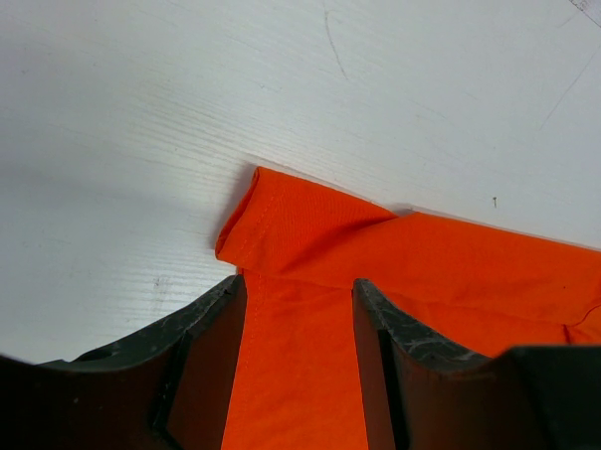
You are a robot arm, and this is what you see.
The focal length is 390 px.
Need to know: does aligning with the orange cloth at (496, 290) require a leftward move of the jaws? No
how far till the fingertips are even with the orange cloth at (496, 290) 110 mm
